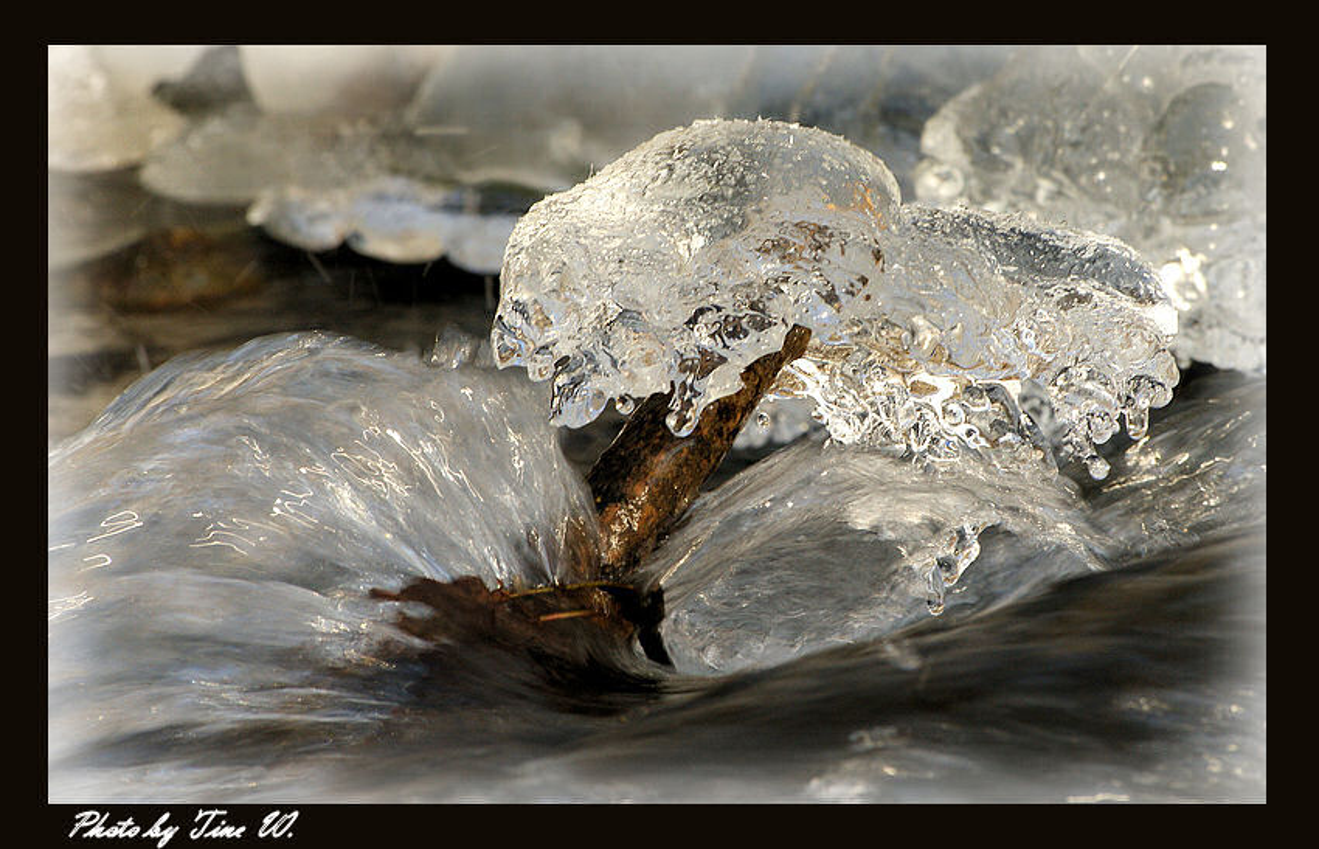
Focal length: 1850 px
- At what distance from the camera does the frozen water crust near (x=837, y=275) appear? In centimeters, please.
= 52.7
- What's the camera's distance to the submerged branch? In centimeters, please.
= 56.7
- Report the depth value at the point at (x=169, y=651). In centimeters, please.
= 45.4
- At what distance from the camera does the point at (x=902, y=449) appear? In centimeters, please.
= 62.3
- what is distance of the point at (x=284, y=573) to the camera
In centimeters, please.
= 47.2
